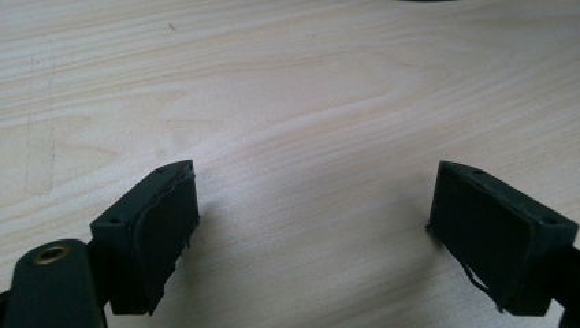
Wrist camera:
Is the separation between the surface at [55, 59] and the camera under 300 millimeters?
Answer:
Yes
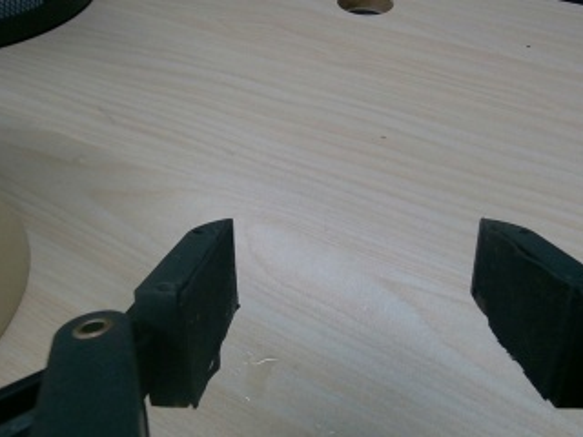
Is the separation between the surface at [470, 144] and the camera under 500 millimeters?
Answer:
Yes
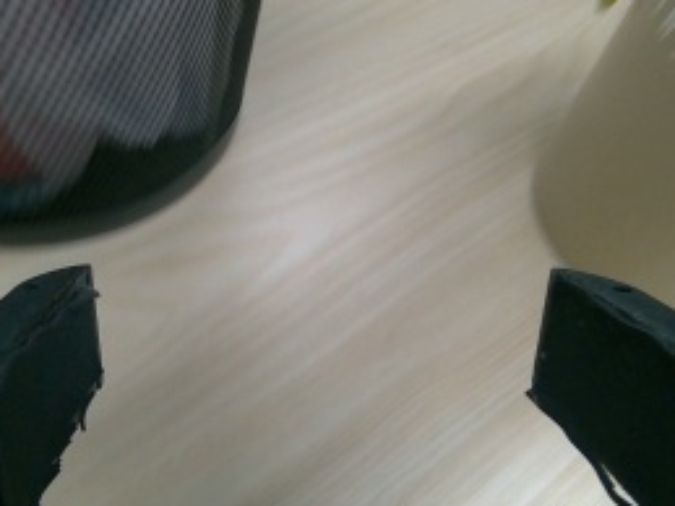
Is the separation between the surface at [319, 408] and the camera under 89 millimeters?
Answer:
No
